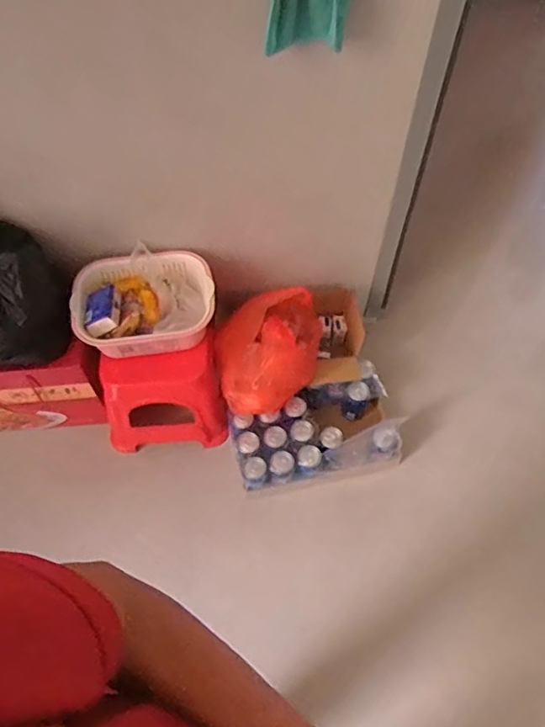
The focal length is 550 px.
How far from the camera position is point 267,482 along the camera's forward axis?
4.202ft

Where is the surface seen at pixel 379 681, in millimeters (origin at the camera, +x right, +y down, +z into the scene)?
(225, 666, 1160)

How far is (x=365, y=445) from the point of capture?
1.311 meters

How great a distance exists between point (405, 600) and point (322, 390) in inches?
20.29

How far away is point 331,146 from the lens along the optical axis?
1.381 metres

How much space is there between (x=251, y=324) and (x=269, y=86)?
0.575 metres

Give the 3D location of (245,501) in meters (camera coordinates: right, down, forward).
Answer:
(-0.068, 0.344, 1.385)

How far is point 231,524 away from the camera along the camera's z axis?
1392 millimetres

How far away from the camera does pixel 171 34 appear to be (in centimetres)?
118.6

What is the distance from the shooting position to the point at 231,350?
4.206 feet

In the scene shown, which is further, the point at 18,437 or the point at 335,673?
the point at 18,437

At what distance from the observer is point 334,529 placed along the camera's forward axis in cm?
134.8

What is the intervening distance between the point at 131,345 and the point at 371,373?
0.607 metres

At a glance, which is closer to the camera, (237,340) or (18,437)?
(237,340)

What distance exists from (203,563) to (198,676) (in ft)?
3.551

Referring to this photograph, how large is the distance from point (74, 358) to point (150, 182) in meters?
0.476

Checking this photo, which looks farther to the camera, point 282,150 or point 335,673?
point 282,150

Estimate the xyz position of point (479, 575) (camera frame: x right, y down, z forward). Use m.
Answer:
(0.468, 0.477, 1.248)

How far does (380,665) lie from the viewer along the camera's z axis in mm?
1176

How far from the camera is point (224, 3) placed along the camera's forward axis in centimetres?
118.2

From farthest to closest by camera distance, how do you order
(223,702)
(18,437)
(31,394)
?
(18,437) > (31,394) > (223,702)

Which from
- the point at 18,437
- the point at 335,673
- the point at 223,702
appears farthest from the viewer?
the point at 18,437

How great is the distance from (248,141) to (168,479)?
883 mm
